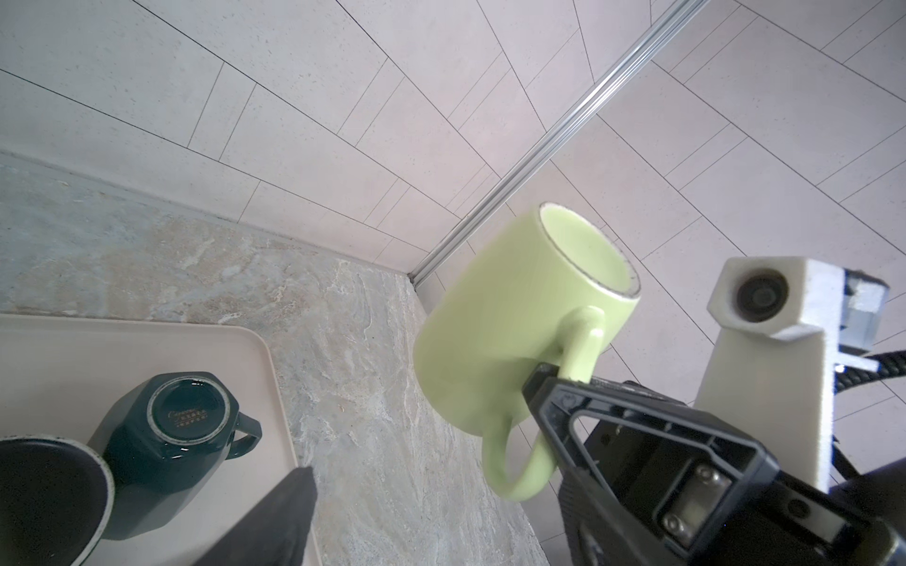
Which way do you shift the gripper sideways to widen the gap between it and the dark mug at (162,439)?
A) right
B) left
A
Imagine sliding the green mug at (542,299) to where the dark mug at (162,439) is: how far left/right, up/down and forward/back does it go, by the camera's axes?
A) right 207 millimeters / down 79 millimeters / forward 69 millimeters
B) left 207 millimeters / up 79 millimeters / forward 69 millimeters
C) left 207 millimeters / down 79 millimeters / forward 69 millimeters
D) right 207 millimeters / up 79 millimeters / forward 69 millimeters
C
